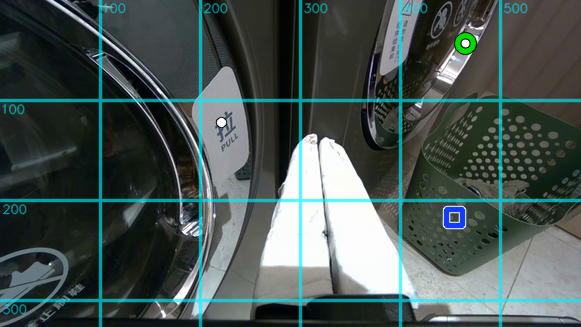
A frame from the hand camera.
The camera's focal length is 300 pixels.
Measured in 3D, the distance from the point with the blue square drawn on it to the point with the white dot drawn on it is 22.7 inches.
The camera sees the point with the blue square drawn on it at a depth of 24.4 inches.
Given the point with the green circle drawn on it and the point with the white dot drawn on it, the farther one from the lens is the point with the green circle drawn on it.
